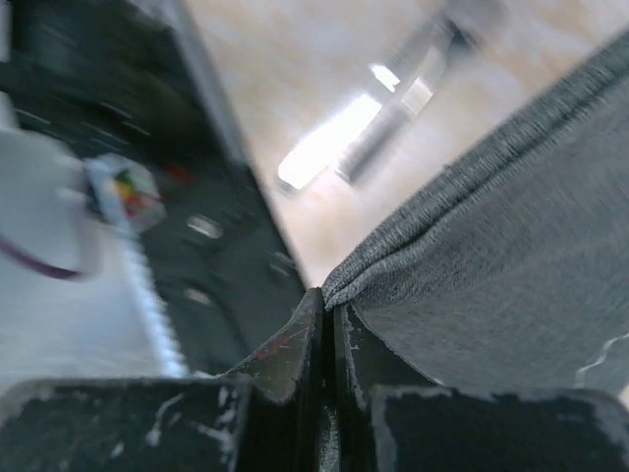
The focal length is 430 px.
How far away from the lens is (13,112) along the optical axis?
231 millimetres

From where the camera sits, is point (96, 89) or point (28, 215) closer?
point (96, 89)

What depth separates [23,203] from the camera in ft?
1.339

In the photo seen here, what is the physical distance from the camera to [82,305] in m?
0.373

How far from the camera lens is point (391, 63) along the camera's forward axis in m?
0.307

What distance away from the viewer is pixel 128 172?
1.187ft

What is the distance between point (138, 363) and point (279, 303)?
0.131 metres

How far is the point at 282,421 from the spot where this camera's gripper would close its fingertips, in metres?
0.106

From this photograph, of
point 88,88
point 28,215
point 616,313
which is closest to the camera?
point 616,313

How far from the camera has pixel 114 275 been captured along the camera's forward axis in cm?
36.5

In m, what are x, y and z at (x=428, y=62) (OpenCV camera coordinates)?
(0.082, -0.123, 0.297)

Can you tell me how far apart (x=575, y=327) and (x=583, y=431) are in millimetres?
183

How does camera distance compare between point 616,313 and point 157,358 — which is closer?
point 616,313

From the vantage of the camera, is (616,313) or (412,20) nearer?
(616,313)

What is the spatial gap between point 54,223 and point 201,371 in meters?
0.197

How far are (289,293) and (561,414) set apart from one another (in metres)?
0.287

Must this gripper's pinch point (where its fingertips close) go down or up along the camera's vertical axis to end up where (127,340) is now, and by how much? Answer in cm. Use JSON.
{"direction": "down", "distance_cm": 6.4}

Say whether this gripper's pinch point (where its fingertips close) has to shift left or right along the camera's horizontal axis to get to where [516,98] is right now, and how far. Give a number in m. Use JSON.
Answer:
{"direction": "right", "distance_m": 0.129}

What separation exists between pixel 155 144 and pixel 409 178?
0.181 metres

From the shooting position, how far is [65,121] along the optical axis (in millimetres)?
241

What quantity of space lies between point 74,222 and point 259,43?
224 mm

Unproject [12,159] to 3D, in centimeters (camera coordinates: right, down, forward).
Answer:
(-28.6, -7.2, 42.0)

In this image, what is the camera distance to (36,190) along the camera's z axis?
40.5 centimetres

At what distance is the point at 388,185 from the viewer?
299 millimetres

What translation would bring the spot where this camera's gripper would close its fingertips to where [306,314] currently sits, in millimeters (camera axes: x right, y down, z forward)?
(-8, 0, -33)

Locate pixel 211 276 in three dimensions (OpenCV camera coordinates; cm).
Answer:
(-7.8, 3.1, 33.2)

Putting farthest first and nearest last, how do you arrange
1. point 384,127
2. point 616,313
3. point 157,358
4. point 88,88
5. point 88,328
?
point 88,328 > point 157,358 > point 384,127 > point 88,88 > point 616,313
